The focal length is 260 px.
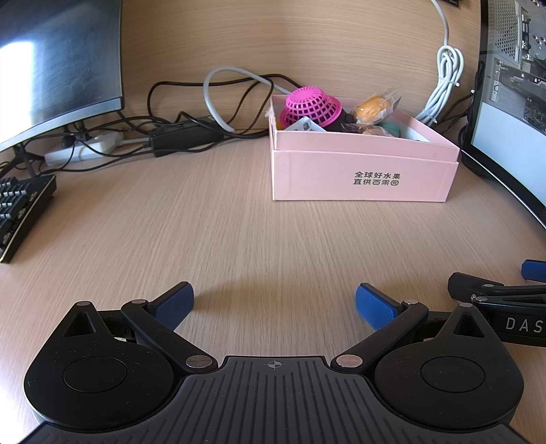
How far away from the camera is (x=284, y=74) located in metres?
0.356

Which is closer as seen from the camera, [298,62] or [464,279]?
[464,279]

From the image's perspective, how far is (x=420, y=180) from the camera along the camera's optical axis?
0.217 m

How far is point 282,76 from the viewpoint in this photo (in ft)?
1.161

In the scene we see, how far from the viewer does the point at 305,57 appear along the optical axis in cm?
33.6

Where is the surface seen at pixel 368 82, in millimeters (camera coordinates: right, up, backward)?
(162, 242, -353)

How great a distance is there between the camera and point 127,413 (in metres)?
0.039

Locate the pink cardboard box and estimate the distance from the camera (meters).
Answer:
(361, 164), 0.212 meters

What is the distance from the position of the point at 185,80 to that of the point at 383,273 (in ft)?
1.311

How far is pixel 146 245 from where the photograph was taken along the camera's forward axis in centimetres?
19.5

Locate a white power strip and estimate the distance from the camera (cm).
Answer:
(84, 148), 35.3 cm

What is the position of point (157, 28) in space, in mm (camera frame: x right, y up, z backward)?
(-184, 328, -293)

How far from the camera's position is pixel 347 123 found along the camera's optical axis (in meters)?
0.280

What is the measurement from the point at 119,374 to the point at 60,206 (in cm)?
31.4

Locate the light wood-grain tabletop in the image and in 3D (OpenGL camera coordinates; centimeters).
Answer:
(218, 232), at (-4.2, -0.2, -20.6)

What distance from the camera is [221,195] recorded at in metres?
0.250

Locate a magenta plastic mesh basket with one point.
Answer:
[312,108]

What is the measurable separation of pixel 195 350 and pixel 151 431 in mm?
33

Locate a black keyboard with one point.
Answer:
(20, 212)

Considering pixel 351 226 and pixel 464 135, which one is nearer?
pixel 351 226

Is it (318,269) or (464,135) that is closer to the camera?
(318,269)

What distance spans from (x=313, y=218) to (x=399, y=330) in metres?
0.151
